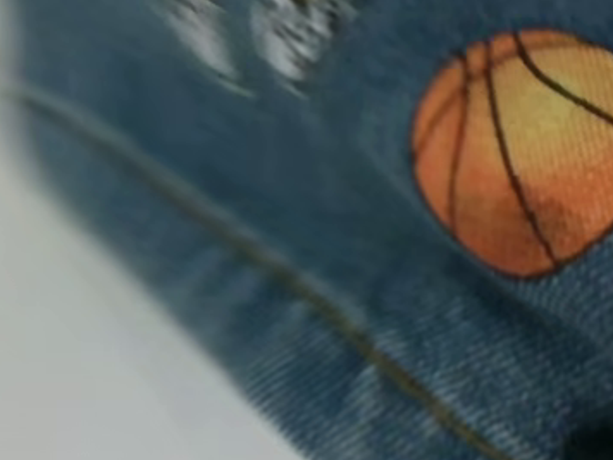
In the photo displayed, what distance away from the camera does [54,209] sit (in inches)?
9.67

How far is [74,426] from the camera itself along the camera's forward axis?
260mm

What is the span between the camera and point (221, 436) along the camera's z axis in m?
0.25

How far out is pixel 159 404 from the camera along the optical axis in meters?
0.25

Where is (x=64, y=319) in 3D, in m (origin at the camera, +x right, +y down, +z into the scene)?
(-0.059, 0.022, 0.253)

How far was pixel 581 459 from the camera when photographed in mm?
122

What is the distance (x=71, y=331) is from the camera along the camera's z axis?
0.832 ft

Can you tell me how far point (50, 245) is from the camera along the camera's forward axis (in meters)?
0.25

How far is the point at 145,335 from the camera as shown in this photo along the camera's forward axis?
0.25 meters

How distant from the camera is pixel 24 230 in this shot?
251 mm
